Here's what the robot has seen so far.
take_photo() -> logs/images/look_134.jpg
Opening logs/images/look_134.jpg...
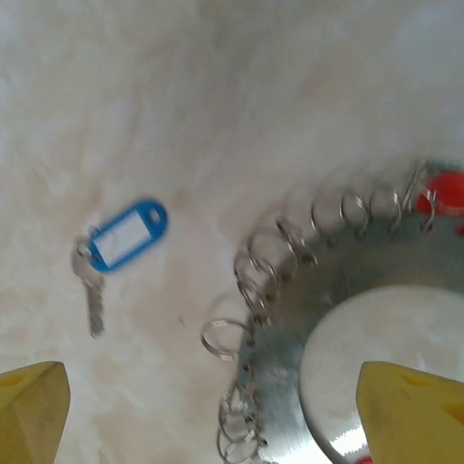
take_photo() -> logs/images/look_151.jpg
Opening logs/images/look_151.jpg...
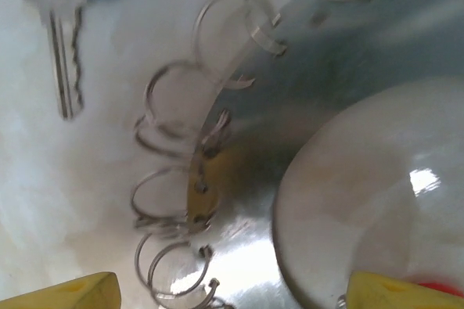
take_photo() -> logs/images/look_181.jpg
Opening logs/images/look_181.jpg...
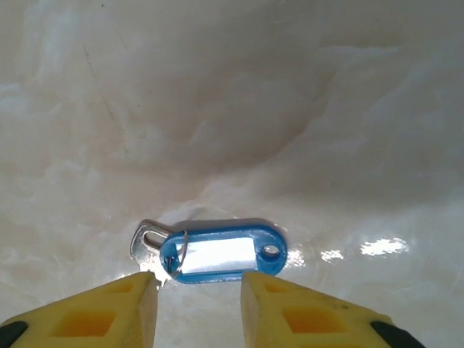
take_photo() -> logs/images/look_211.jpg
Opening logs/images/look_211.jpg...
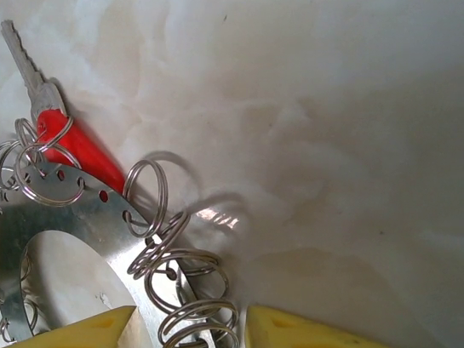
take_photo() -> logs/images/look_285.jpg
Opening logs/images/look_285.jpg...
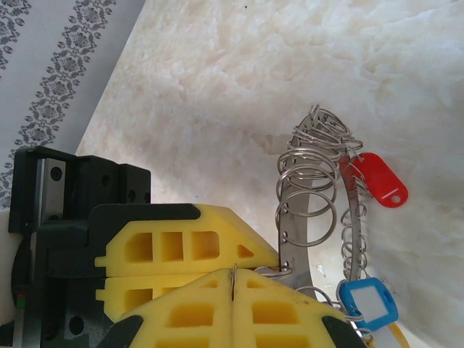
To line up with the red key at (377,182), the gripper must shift right.
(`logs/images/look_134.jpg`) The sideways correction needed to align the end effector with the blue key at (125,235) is 43 millimetres left.
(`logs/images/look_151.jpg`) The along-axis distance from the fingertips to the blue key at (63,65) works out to 31 millimetres.
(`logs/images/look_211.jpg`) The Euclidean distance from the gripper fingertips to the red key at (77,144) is 70 millimetres.
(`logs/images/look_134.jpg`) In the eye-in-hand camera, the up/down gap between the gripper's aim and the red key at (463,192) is 27 millimetres up.
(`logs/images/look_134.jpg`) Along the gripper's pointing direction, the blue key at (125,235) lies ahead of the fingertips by 104 millimetres.
